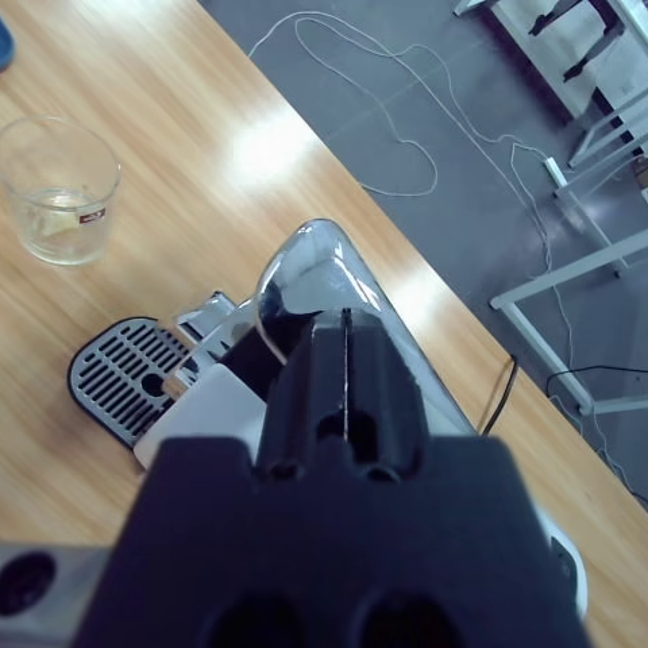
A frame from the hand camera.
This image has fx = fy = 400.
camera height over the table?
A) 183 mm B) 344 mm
B
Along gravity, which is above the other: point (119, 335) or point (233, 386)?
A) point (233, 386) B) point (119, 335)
A
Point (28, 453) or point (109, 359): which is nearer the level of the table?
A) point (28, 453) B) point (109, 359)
A
